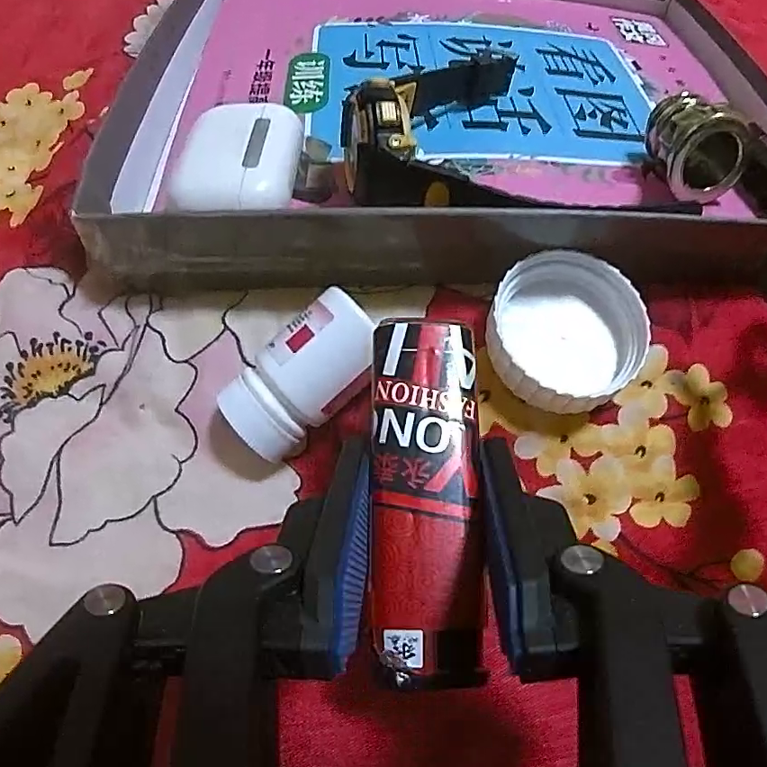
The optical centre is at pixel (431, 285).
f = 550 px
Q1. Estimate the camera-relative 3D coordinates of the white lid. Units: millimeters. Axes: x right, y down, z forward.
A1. 43, 10, 169

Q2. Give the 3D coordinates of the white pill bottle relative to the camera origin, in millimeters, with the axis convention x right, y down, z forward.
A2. -35, 16, 140

